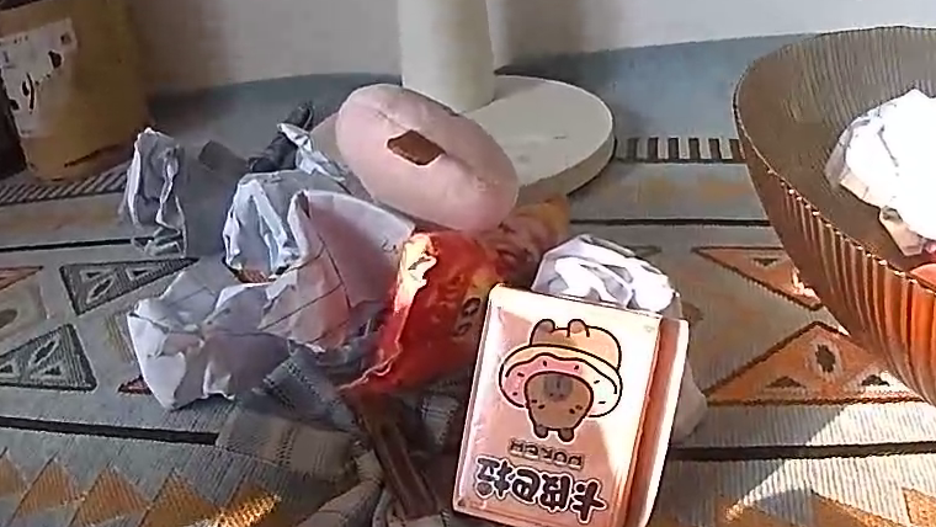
Compared with the cartoon animal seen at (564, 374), which side edge of the frame is the pink doughnut plush closer to, right or left?
Left.
Copying the photo's arrangement of the cartoon animal and the pink doughnut plush onto a shelf, which side would the cartoon animal occupy, left or right?
Right.
